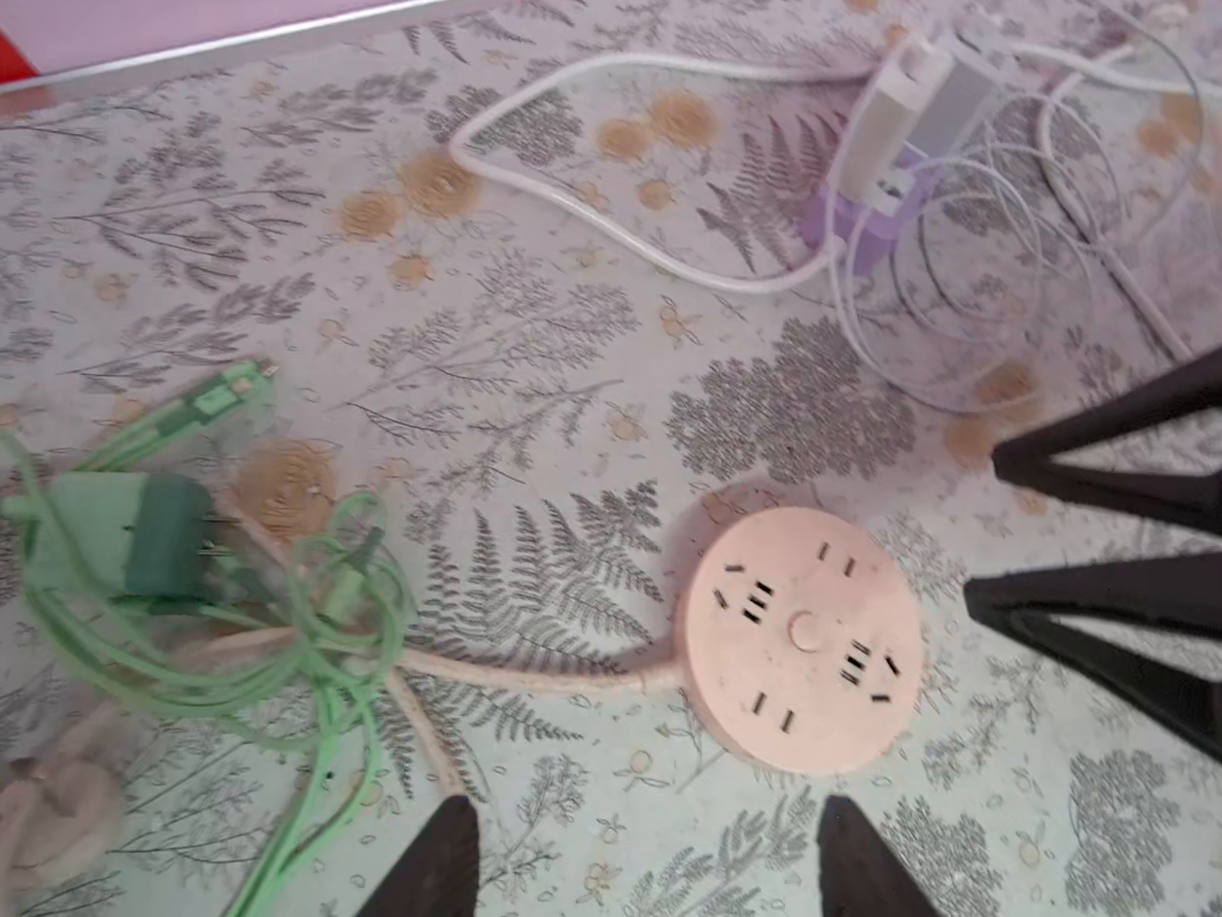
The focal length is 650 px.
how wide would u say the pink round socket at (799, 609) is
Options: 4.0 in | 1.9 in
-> 4.0 in
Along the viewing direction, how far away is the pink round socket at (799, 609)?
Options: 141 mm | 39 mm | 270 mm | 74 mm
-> 270 mm
